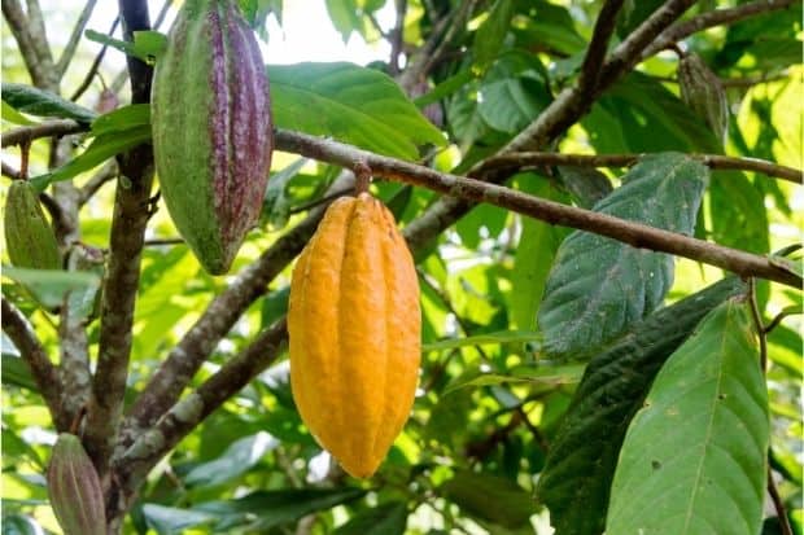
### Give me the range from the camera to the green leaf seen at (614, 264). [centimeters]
118.3 centimeters

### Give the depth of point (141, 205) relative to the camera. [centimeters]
116.0 centimeters

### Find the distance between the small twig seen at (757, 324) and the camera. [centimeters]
110.2 centimeters

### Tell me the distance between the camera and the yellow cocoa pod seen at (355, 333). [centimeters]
99.7 centimeters

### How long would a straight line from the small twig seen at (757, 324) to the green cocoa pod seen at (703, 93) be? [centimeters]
58.8 centimeters

